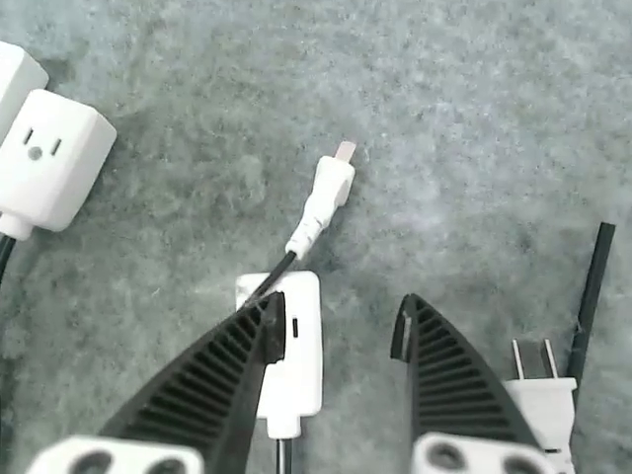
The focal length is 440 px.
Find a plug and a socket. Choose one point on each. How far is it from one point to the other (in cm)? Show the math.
Plug: at (538, 396), depth ≈ 15.7 cm
Socket: at (49, 159), depth ≈ 17.2 cm
Offset in the image plane ≈ 20.0 cm
Depth offset = 17.2 − 15.7 = 1.5 cm
Distance = √(offset in the image plane² + depth offset²) = √(20.0² + 1.5²) = 20.1 cm
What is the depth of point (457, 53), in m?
0.20
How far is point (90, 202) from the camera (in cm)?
18.5
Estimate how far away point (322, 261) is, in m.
0.18
